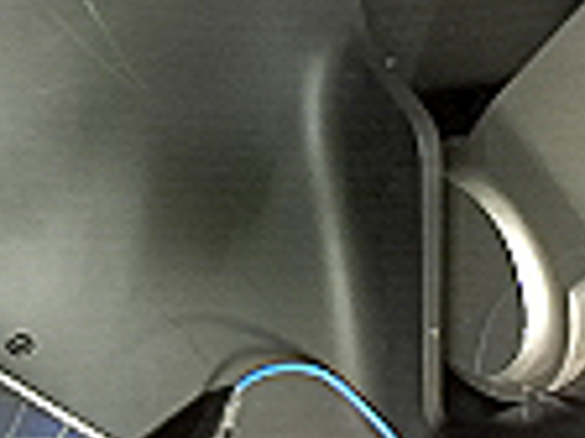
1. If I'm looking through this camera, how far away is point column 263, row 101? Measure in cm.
22.1
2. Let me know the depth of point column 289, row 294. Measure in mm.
248
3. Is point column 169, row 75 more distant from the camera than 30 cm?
no
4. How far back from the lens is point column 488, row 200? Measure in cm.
18.7
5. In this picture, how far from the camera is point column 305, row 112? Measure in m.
0.226
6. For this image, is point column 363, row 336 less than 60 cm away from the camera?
yes
